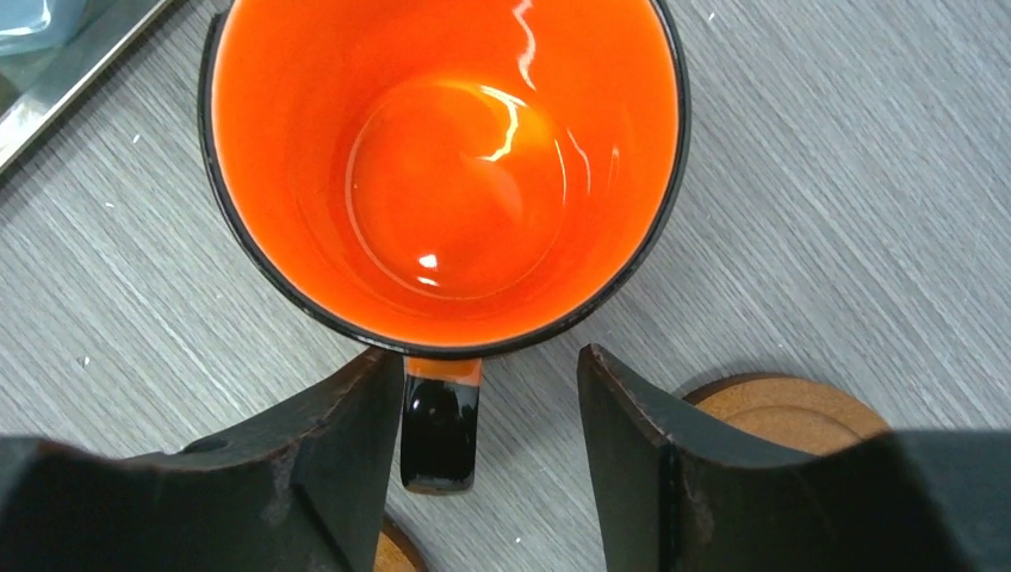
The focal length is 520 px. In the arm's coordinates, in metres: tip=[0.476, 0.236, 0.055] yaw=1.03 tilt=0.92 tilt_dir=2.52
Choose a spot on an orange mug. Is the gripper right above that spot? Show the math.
Orange mug: pixel (444, 137)
Where the gripper would land: (480, 347)
Offset right in the picture ≈ -0.013 m
Offset up in the picture ≈ 0.067 m
Picture right, in the arm's axes = (cos(yaw), sin(yaw)) = (cos(1.03), sin(1.03)) = (0.515, 0.857)
Picture up, in the arm's axes = (-sin(yaw), cos(yaw)) = (-0.857, 0.515)
Move = offset right * picture right + offset up * picture up = -0.013 * (0.515, 0.857) + 0.067 * (-0.857, 0.515) = (-0.064, 0.023) m
Target = tip + move = (0.476, 0.236) + (-0.064, 0.023) = (0.412, 0.259) m
Length of the move = sqrt((-0.064)^2 + 0.023^2) = 0.068 m
Lined up (within 0.02 m)? 0.068 >= 0.02, so no
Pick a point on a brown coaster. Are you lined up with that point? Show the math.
Brown coaster: pixel (794, 411)
Where the gripper would land: (480, 347)
Offset right in the picture ≈ 0.111 m
Offset up in the picture ≈ -0.023 m
Picture right, in the arm's axes = (cos(yaw), sin(yaw)) = (cos(1.03), sin(1.03)) = (0.515, 0.857)
Picture up, in the arm's axes = (-sin(yaw), cos(yaw)) = (-0.857, 0.515)
Move = offset right * picture right + offset up * picture up = 0.111 * (0.515, 0.857) + (-0.023) * (-0.857, 0.515) = (0.077, 0.083) m
Target = tip + move = (0.476, 0.236) + (0.077, 0.083) = (0.553, 0.319) m
Length of the move = sqrt(0.077^2 + 0.083^2) = 0.113 m
Lined up (within 0.02 m)? 0.113 >= 0.02, so no
